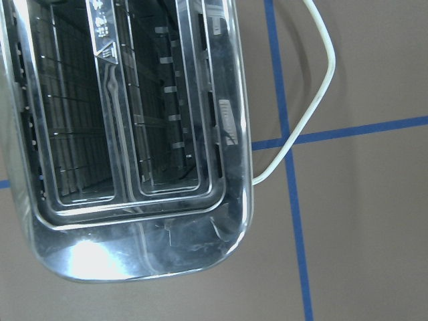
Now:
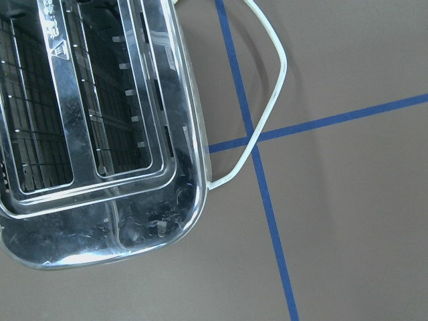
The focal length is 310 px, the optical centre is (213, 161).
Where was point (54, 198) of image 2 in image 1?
[93, 211]
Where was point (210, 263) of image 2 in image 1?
[231, 262]
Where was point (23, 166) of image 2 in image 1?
[60, 171]
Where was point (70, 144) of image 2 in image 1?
[114, 157]
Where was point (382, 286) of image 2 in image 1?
[403, 301]
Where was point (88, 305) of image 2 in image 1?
[107, 291]
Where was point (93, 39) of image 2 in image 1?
[136, 30]
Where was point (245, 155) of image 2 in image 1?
[279, 158]
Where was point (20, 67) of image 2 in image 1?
[59, 61]
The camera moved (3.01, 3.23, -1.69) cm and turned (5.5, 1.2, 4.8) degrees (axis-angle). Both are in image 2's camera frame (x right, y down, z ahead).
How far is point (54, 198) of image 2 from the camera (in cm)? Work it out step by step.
Match in image 1: (93, 211)
Lens distortion: small
Corrected for the turn = (93, 211) rotated by (-5.5, -1.2, -4.8) degrees = (89, 253)
Shift in y = 253 − 198 = 55 px
Pixels from centre = 253 − 161 = 92 px
Depth = (focal length × move down − pixels from centre × move ahead) / shift = (310 × 3.23 − 92 × (-1.69)) / 55 = (1001.3 − (-155.48)) / 55 = 1156.78 / 55 = 21.0 cm
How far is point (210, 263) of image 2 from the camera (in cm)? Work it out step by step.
Match in image 1: (231, 262)
Lens distortion: small
Corrected for the turn = (231, 262) rotated by (-5.5, -1.2, -4.8) degrees = (235, 294)
Shift in y = 294 − 263 = 31 px
Pixels from centre = 294 − 161 = 133 px
Depth = (focal length × move down − pixels from centre × move ahead) / shift = (310 × 3.23 − 133 × (-1.69)) / 31 = (1001.3 − (-224.77)) / 31 = 1226.07 / 31 = 39.6 cm
